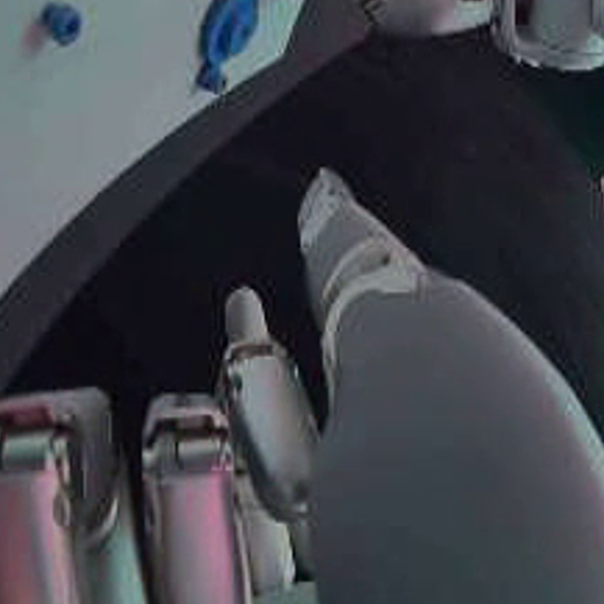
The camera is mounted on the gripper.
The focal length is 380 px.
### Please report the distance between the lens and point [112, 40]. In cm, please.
18.9 centimetres

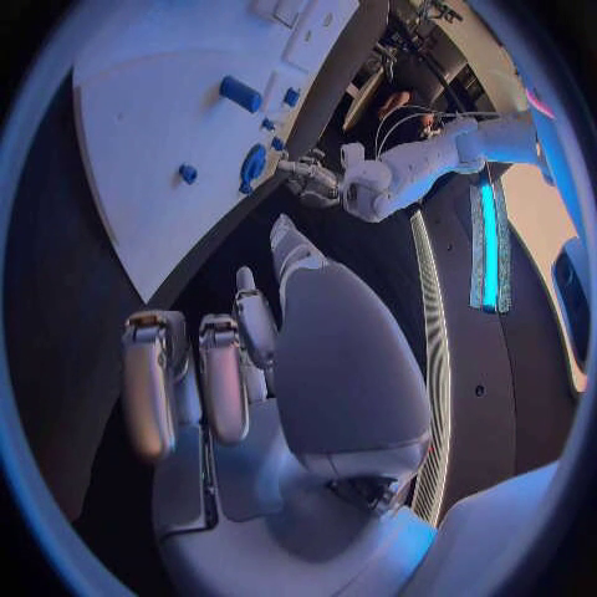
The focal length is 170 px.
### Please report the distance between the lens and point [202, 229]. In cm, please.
24.9 centimetres

